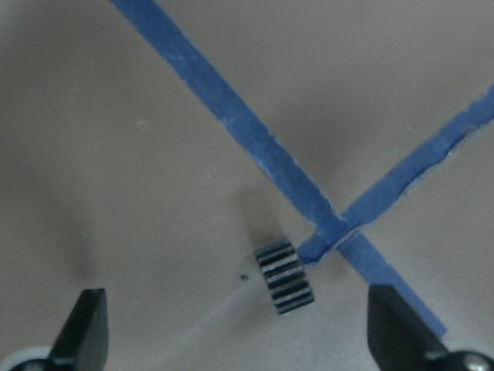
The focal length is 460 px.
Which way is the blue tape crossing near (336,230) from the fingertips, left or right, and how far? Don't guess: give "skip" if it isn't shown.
Right by 3.4 centimetres
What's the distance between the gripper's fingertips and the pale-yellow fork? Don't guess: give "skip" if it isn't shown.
skip
